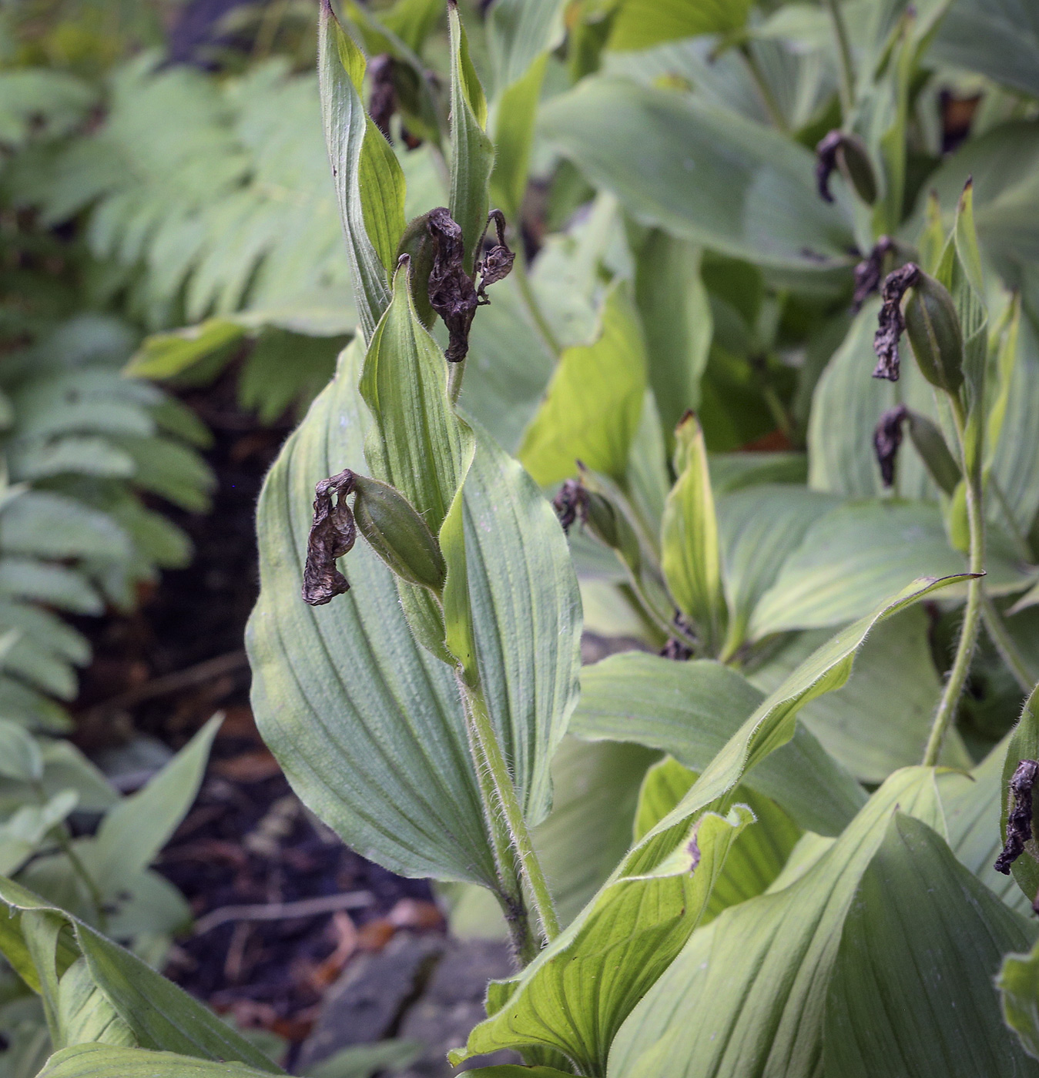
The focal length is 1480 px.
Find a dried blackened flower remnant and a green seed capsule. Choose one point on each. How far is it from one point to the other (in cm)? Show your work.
Dried blackened flower remnant: pixel (450, 282), depth ~ 33.3 cm
Green seed capsule: pixel (936, 333), depth ~ 35.7 cm
Gap in the image plane ~ 11.6 cm
Depth gap = 35.7 - 33.3 = 2.4 cm
Straight-line distance = sqrt(gap in the image plane**2 + depth gap**2) = sqrt(11.6**2 + 2.4**2) = 11.8 cm
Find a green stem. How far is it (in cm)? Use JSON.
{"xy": [972, 601], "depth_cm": 38.9}
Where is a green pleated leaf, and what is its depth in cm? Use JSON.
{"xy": [385, 679], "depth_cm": 38.4}
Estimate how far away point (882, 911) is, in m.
0.35
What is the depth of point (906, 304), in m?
0.36
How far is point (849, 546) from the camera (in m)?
0.49
